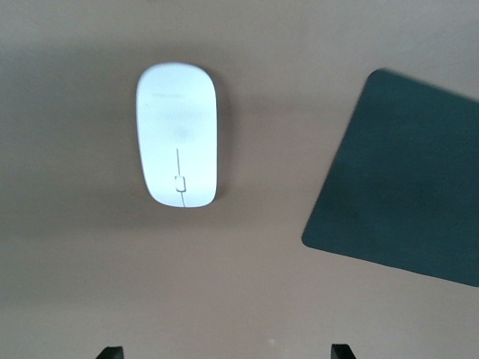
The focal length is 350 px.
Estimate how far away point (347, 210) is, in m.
0.314
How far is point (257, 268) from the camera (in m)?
0.343
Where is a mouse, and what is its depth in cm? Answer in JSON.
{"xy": [177, 135], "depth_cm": 25.8}
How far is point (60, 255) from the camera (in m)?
0.331
